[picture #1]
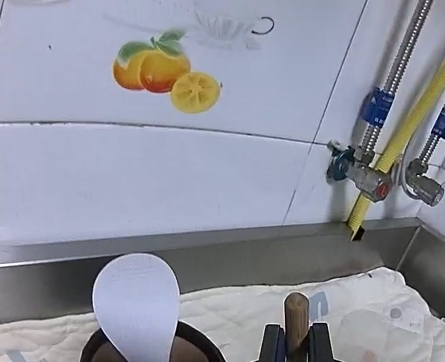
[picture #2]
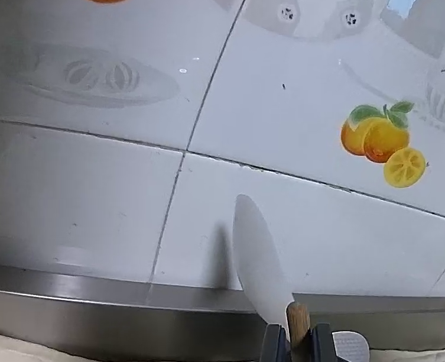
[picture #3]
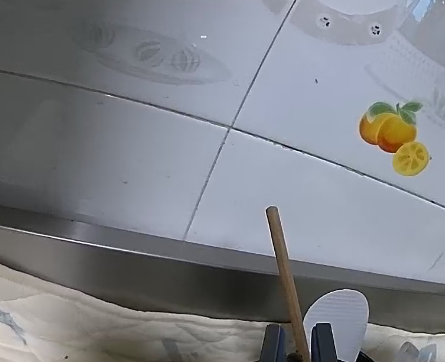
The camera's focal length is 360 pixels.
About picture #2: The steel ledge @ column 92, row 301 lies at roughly 239 millimeters from the camera.
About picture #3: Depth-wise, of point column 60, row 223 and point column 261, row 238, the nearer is point column 60, row 223.
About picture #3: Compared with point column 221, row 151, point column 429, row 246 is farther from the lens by 109 millimeters.
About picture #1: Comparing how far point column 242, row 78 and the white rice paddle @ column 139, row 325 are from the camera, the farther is point column 242, row 78.
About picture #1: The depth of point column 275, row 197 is 420 millimeters.
